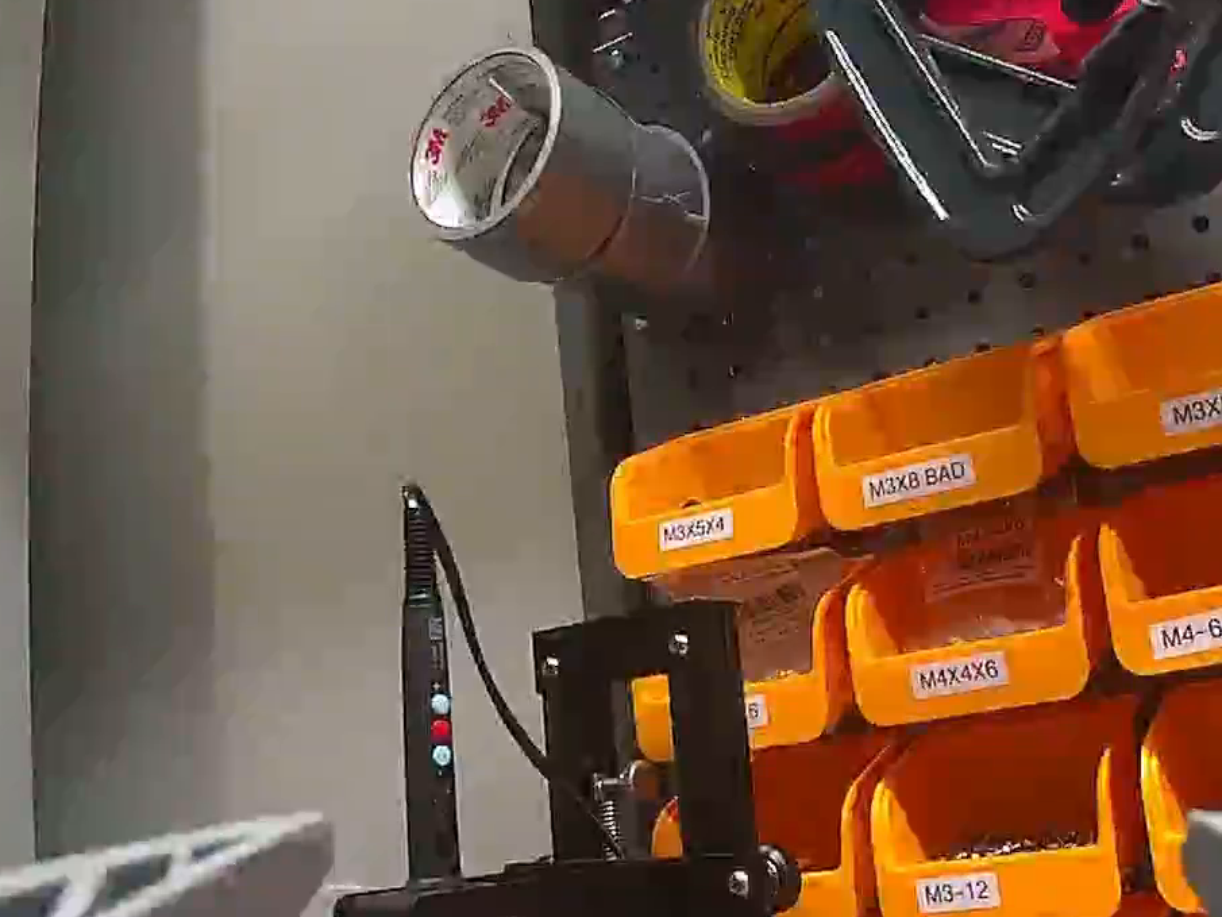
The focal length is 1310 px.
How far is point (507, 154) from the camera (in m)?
0.55
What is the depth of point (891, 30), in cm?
46.4
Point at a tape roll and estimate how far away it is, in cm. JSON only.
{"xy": [532, 173], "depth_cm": 51.3}
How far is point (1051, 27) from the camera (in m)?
0.46
